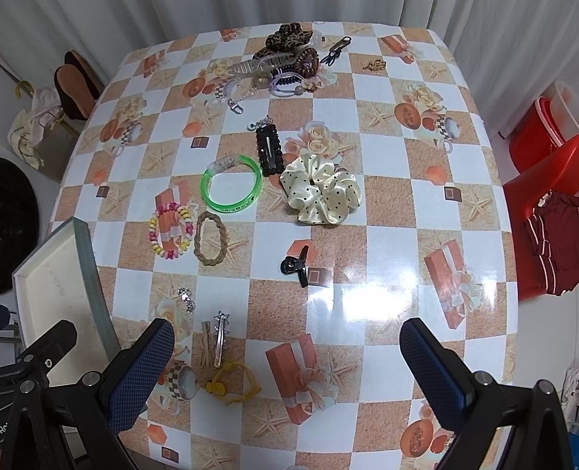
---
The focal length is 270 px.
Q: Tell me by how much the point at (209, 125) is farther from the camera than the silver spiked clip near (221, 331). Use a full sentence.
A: Taking the silver spiked clip near (221, 331) as the reference, the point at (209, 125) is farther away by 85 mm.
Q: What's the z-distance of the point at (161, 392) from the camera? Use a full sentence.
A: The distance between the lens and the point at (161, 392) is 257 mm.
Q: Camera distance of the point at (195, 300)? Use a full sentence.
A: The point at (195, 300) has a depth from the camera of 289 mm.
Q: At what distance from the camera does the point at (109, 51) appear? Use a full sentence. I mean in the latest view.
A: Measured from the camera, the point at (109, 51) is 572 mm away.
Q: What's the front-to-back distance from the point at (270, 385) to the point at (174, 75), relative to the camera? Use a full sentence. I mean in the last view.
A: The depth gap between the point at (270, 385) and the farther point at (174, 75) is 157 mm.
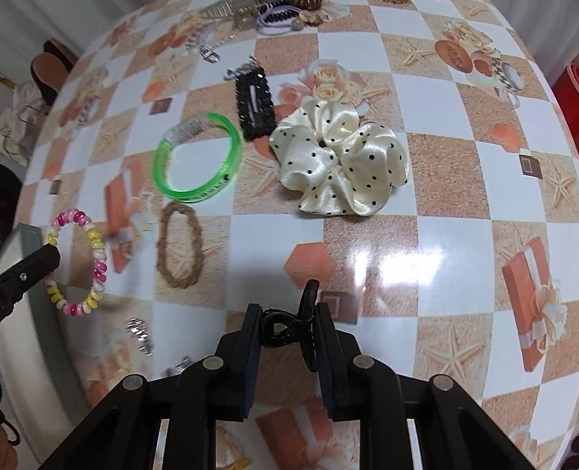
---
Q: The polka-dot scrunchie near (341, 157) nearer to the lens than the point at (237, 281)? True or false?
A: true
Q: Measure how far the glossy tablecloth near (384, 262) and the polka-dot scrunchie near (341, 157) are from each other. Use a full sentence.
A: From the glossy tablecloth near (384, 262) to the polka-dot scrunchie near (341, 157) it is 71 mm.
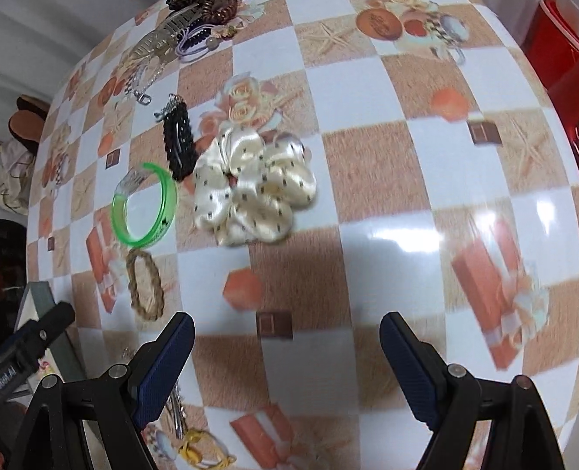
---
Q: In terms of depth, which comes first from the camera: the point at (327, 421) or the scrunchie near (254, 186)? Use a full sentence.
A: Comparing how far the point at (327, 421) and the scrunchie near (254, 186) are from the camera, the nearer is the scrunchie near (254, 186).
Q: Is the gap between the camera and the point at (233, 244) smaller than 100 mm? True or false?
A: false
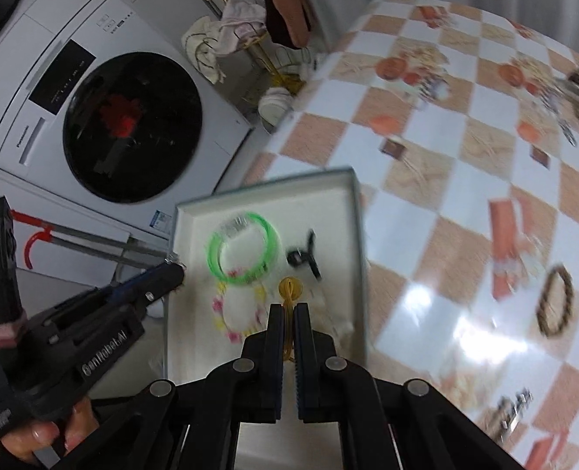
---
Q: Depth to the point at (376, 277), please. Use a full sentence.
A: Relative to the camera, the point at (376, 277) sits at a depth of 227 mm.
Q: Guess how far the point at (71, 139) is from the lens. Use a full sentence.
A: From the viewpoint of this photo, the point at (71, 139) is 517 mm away.
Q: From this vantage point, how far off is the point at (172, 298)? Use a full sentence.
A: The camera is separated from the point at (172, 298) by 275 mm.
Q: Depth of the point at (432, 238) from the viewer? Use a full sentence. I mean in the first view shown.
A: The point at (432, 238) has a depth from the camera of 286 mm.
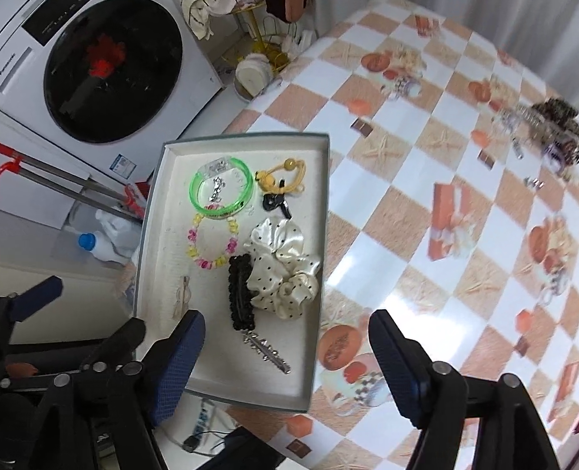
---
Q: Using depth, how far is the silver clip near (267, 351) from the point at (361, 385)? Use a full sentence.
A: The 3D distance between the silver clip near (267, 351) and the point at (361, 385) comes to 110 mm.
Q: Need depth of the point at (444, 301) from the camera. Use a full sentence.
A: The image puts the point at (444, 301) at a depth of 251 mm.
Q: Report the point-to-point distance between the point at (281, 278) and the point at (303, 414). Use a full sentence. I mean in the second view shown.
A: From the point at (281, 278) to the point at (303, 414) it is 96 mm.
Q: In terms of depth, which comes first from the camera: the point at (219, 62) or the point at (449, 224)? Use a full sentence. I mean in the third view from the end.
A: Of the point at (449, 224) and the point at (219, 62), the one nearer the lens is the point at (449, 224).
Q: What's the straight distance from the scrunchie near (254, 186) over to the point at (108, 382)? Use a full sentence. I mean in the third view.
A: Measured point to point, the scrunchie near (254, 186) and the point at (108, 382) are 103 mm apart.
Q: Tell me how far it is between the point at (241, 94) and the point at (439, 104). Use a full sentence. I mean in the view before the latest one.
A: The real-world distance between the point at (241, 94) and the point at (439, 104) is approximately 1191 mm.
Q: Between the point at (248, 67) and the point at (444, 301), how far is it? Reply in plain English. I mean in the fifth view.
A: Straight-line distance, the point at (444, 301) to the point at (248, 67): 881 mm.
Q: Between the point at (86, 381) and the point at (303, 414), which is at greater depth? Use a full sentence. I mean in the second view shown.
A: Looking at the point at (86, 381) and the point at (303, 414), the one further back is the point at (86, 381).
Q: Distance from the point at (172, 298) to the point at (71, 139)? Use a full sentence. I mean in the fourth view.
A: The real-world distance between the point at (71, 139) and the point at (172, 298) is approximately 626 mm.
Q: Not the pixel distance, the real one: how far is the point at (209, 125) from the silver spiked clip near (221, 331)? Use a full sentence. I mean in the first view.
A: The direct distance between the point at (209, 125) and the silver spiked clip near (221, 331) works out to 286 mm.
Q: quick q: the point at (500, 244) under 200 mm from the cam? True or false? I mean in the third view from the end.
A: true
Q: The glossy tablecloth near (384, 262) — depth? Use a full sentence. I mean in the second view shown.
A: The camera is separated from the glossy tablecloth near (384, 262) by 164 mm.
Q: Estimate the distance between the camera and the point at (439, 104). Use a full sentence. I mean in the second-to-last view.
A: Looking through the camera, the point at (439, 104) is about 246 mm away.
